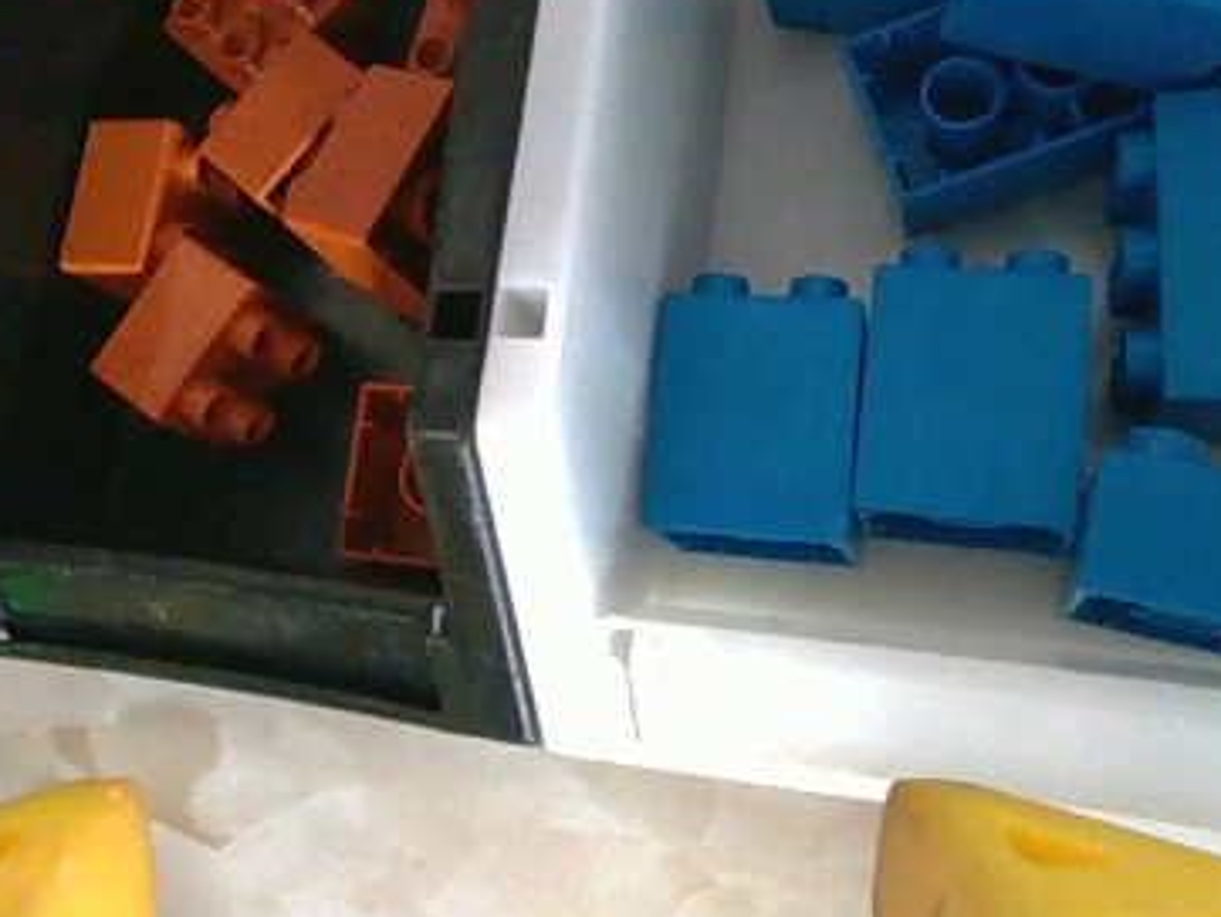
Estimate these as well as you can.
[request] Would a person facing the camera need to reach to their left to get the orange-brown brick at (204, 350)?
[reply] No.
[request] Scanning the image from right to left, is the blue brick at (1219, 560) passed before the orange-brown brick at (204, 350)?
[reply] Yes.
